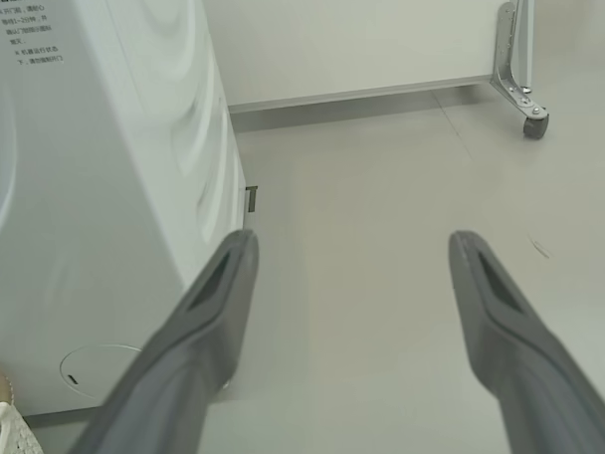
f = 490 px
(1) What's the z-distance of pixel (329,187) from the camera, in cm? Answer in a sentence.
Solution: The camera is separated from pixel (329,187) by 89.9cm.
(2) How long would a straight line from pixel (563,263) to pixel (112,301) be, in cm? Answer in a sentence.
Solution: Between pixel (563,263) and pixel (112,301), the distance is 59.2cm.
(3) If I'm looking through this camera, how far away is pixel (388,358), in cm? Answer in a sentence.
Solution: Measured from the camera, pixel (388,358) is 59.3cm away.
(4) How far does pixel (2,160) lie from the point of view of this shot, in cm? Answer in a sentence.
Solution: From the viewpoint of this photo, pixel (2,160) is 37.4cm away.
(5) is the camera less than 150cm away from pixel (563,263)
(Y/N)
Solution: Y
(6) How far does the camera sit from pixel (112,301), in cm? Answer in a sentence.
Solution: Seen from the camera, pixel (112,301) lies at a depth of 45.0cm.
